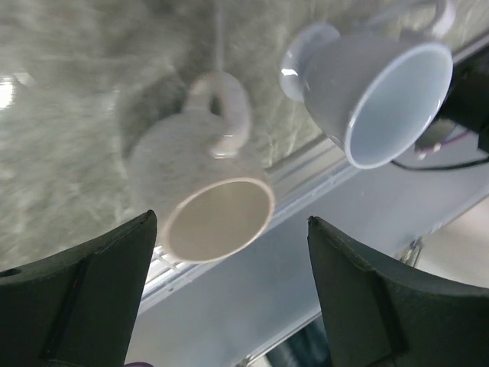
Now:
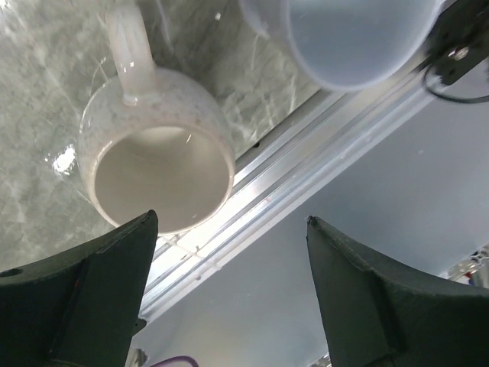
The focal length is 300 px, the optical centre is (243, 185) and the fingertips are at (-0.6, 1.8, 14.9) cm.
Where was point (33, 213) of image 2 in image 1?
[34, 224]
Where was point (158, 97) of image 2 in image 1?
[238, 154]
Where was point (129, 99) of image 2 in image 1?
[217, 154]
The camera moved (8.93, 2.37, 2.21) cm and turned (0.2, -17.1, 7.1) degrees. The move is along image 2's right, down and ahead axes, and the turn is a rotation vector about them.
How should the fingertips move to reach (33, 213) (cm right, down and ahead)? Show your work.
In image 1: (34, 224)
Lens distortion: small
Corrected for the turn = (34, 224) rotated by (-0.2, 17.1, -7.1) degrees = (152, 237)
Disparity in x = 152 − 33 = 119 px
Pixels from centre = 152 − 243 = -91 px
Depth = (focal length × move right − pixels from centre × move ahead) / disparity = (300 × 8.93 − (-91) × 2.21) / 119 = (2679 − (-201.11)) / 119 = 2880.11 / 119 = 24.2 cm
Right of the camera ≈ -17.2 cm
Down from the camera ≈ 2.3 cm
From the fingertips = (right, down, depth) − fingertips = (-17.2, 2.3, 24.2) − (-0.6, 1.8, 14.9) = (-16.6, 0.5, 9.3) cm
If I closed now, would that point be between the fingertips? no
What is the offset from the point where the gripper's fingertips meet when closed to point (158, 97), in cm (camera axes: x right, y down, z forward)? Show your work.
In image 1: (238, 154)
Lens distortion: small
Corrected for the turn = (238, 154) rotated by (-0.2, 17.1, -7.1) degrees = (326, 149)
Disparity in x = 326 − 158 = 168 px
Pixels from centre = 326 − 243 = 83 px
Depth = (focal length × move right − pixels from centre × move ahead) / disparity = (300 × 8.93 − 83 × 2.21) / 168 = (2679 − 183.43) / 168 = 2495.57 / 168 = 14.9 cm
Right of the camera = (x − centre x) × depth / focal length = (158 − 243) × 14.9 / 300 = -4.2 cm
Down from the camera = (y − centre y) × depth / focal length = (97 − 185) × 14.9 / 300 = -4.4 cm
From the fingertips = (right, down, depth) − fingertips = (-4.2, -4.4, 14.9) − (-0.6, 1.8, 14.9) = (-3.6, -6.2, 0.0) cm
If I closed now, would that point be between the fingertips? no
